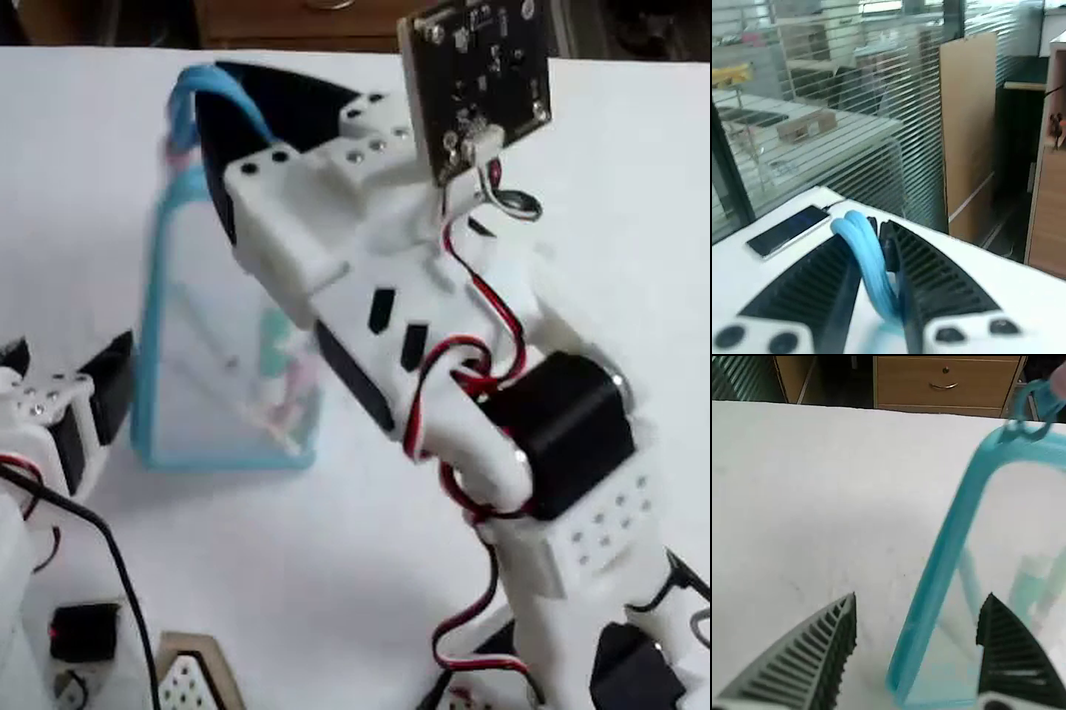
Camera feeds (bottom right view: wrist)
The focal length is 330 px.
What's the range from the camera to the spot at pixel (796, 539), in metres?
about 0.340 metres
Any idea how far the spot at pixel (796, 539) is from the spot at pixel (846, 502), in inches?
about 2.6 inches
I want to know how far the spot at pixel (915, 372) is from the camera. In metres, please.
about 1.119 metres
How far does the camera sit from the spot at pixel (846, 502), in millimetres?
about 361 millimetres
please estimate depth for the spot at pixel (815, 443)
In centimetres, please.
about 39.2 centimetres
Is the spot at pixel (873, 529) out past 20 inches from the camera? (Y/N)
N
